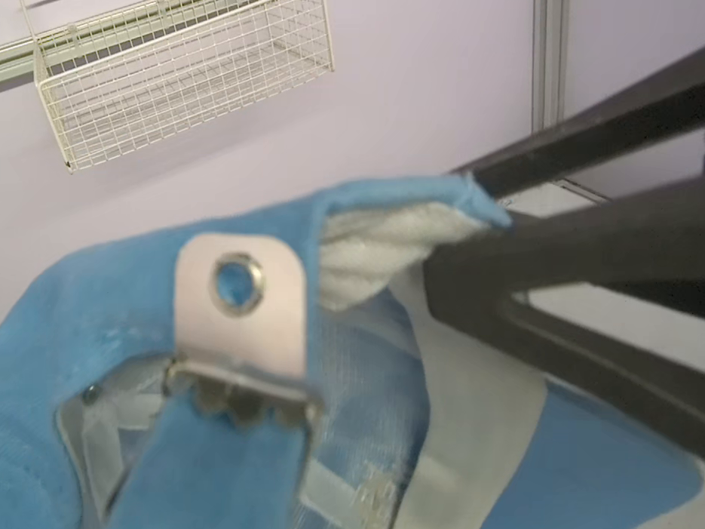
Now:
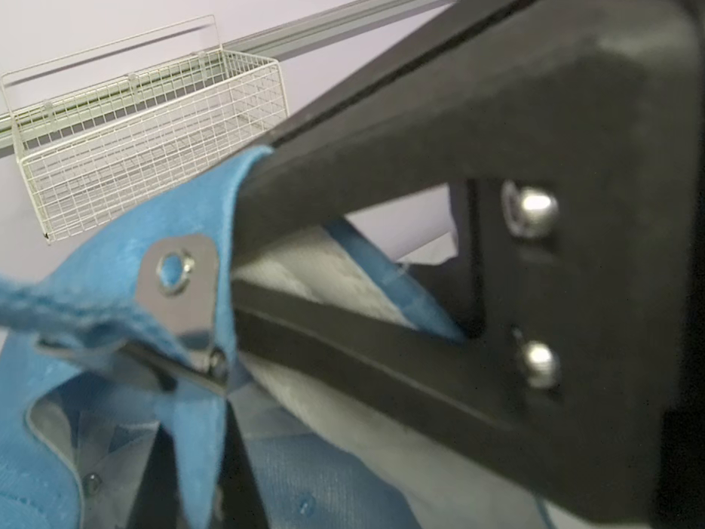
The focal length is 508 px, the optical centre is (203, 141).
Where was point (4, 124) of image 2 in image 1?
[26, 48]
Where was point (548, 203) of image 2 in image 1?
moved
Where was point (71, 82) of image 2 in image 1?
[96, 4]
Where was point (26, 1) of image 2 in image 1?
out of view
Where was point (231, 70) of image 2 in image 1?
out of view
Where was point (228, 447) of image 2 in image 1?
on the gripper
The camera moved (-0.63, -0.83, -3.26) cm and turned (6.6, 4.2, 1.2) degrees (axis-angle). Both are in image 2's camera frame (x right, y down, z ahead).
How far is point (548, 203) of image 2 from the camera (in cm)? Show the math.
In image 1: it moved, so can't triangulate
Depth by eye ~ 5.7 cm
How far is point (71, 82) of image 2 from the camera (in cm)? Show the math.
In image 1: (96, 4)
Lens distortion: small, but non-square pixels can throw off triangulation
Depth by eye ~ 58.5 cm
